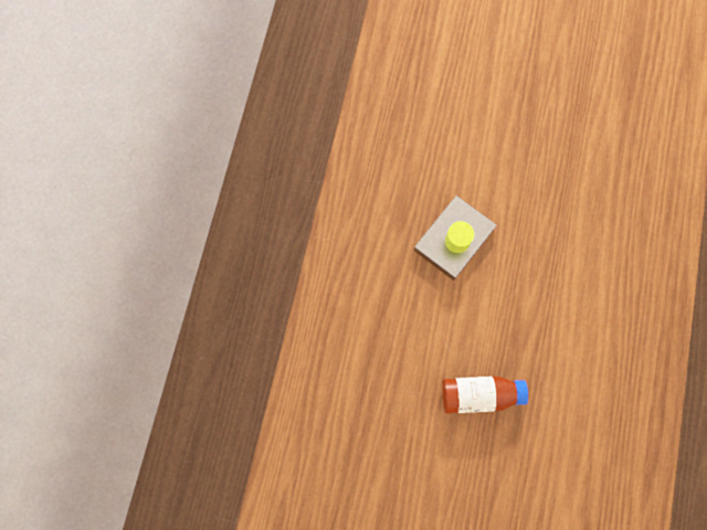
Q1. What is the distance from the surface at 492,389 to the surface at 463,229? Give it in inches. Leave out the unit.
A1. 8

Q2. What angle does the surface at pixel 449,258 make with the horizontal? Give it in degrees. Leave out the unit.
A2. 0

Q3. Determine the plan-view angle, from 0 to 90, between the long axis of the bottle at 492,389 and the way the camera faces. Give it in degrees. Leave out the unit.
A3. 88

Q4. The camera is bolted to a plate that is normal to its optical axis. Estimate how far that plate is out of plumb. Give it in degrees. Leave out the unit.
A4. 75

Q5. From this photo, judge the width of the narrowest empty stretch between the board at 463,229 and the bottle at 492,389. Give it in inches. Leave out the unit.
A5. 5

